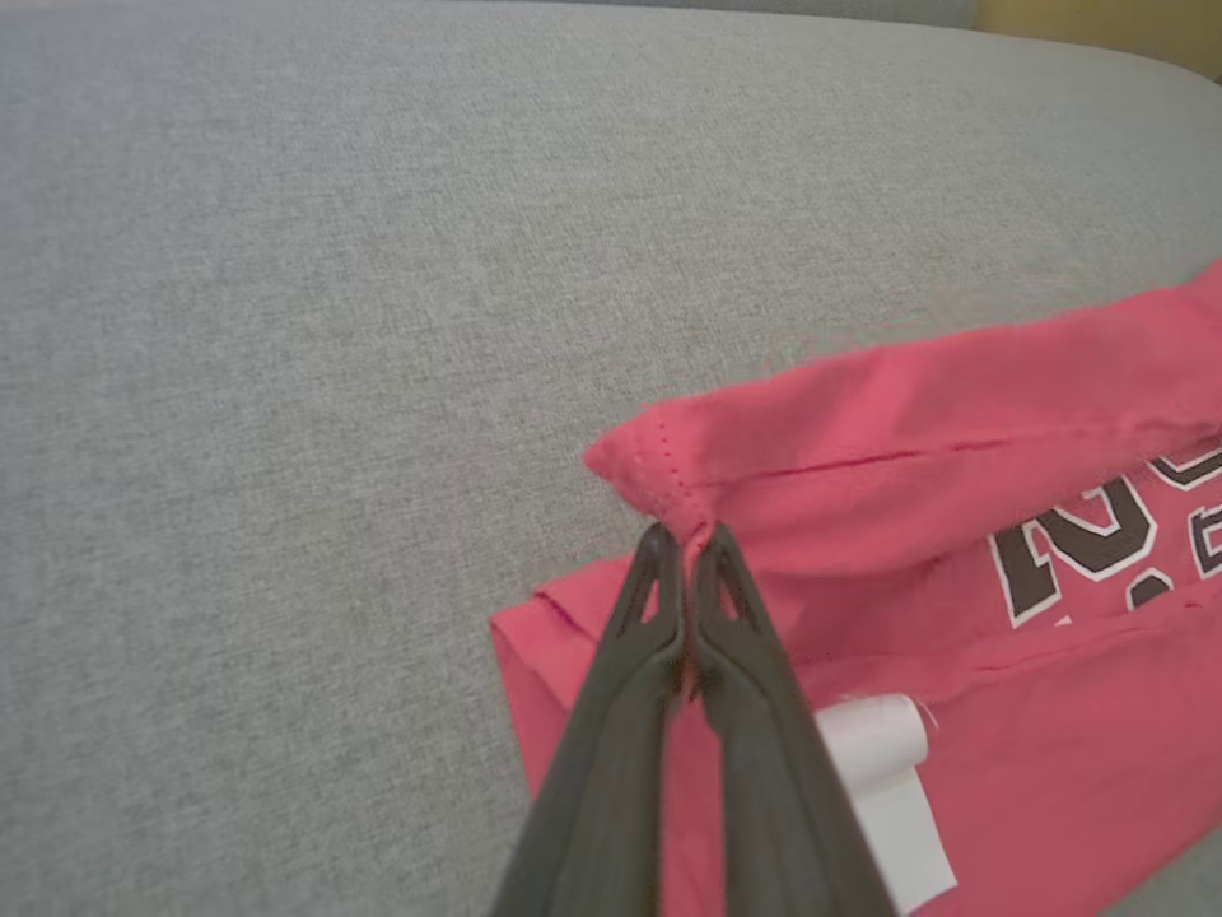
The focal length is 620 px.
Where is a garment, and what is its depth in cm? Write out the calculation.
Pixel: (1074, 549)
Opposite edges: (1032, 325), (1174, 853)
Span in the image = √((1174 − 1032)² + (853 − 325)²) = 547 px
Actual span ≈ 16.9 cm
Depth = focal length × actual span / span in the image = 620 × 16.9 / 547 = 19.2 cm
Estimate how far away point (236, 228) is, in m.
0.177
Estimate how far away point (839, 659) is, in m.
0.173
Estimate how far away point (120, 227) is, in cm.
16.9
